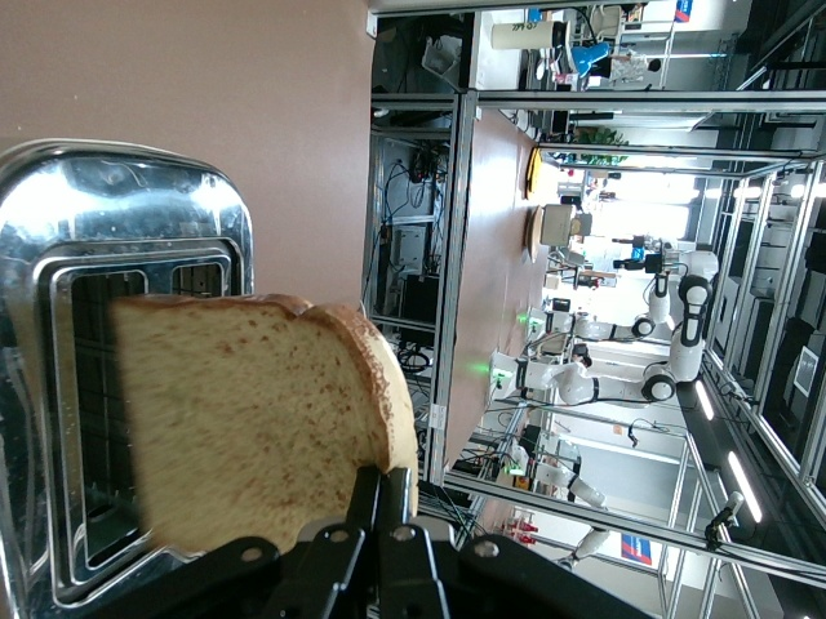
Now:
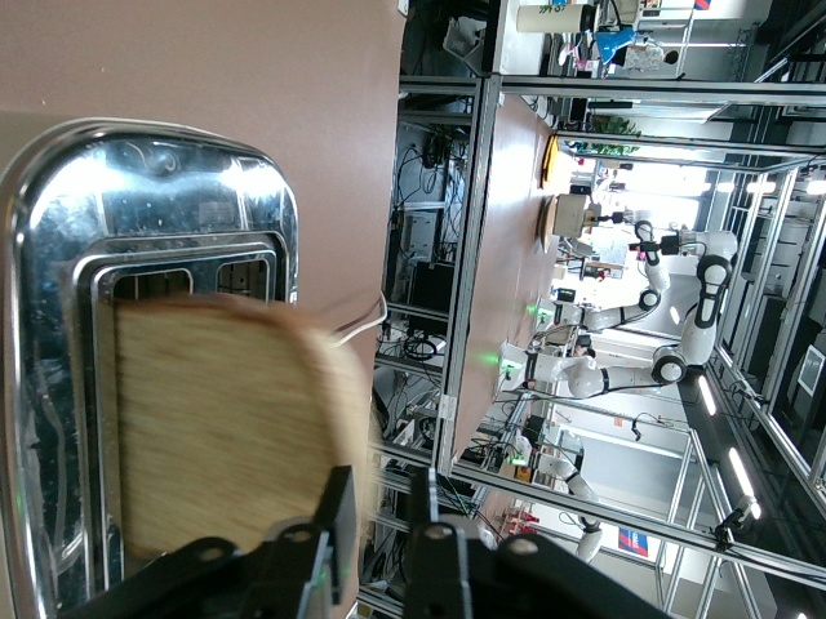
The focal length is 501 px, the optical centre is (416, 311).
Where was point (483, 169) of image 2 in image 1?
[463, 182]
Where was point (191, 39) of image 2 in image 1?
[161, 66]
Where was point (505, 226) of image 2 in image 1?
[489, 237]
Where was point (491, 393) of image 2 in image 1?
[482, 403]
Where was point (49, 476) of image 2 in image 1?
[13, 451]
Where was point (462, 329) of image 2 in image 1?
[449, 338]
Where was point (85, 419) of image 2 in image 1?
[47, 402]
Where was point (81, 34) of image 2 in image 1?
[55, 65]
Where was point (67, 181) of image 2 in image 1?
[26, 192]
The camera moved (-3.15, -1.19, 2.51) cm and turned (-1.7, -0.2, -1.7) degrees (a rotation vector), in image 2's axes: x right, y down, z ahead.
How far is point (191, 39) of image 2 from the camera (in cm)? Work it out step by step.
In image 1: (161, 66)
Lens distortion: small
With the camera's turn undone = (161, 66) rotated by (1.7, 0.2, 1.7) degrees = (167, 40)
Parallax in x = 167 - 191 = -24 px
Pixels from centre = 167 - 416 = -249 px
Depth = (focal length * move right - pixels from centre * move ahead) / parallax = (501 * (-3.15) - (-249) * 2.51) / (-24) = (-1578.15 - (-624.99)) / (-24) = -953.16 / (-24) = 39.7 cm
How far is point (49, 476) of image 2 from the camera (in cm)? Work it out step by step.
In image 1: (13, 451)
Lens distortion: small
With the camera's turn undone = (13, 451) rotated by (1.7, 0.2, 1.7) degrees = (15, 423)
Parallax in y = 423 - 476 = -53 px
Pixels from centre = 423 - 311 = 112 px
Depth = (focal length * move down - pixels from centre * move ahead) / parallax = (501 * (-1.19) - 112 * 2.51) / (-53) = (-596.19 - 281.12) / (-53) = -877.31 / (-53) = 16.6 cm
